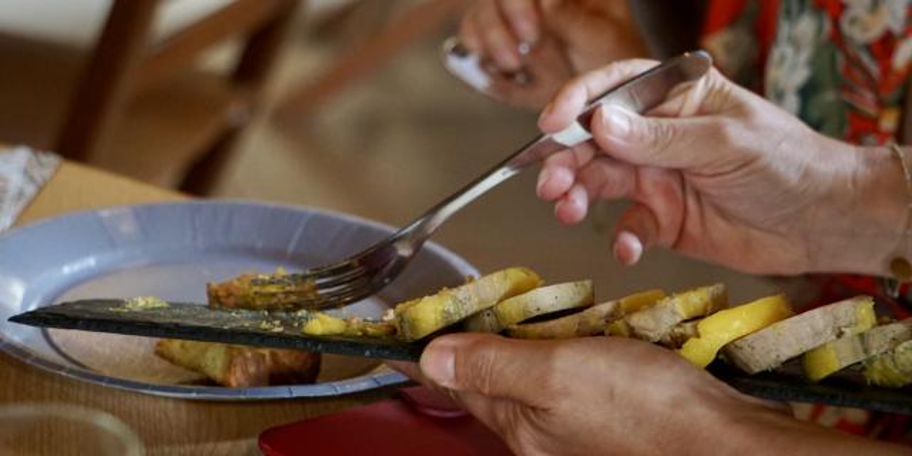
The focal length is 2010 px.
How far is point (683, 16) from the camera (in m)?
1.075
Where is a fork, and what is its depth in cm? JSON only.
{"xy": [418, 231], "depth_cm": 82.8}
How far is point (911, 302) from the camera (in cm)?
94.4
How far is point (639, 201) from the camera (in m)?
0.923
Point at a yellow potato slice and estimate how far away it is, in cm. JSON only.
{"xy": [800, 334], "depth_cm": 66.0}
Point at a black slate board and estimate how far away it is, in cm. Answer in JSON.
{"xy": [210, 328], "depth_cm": 67.7}
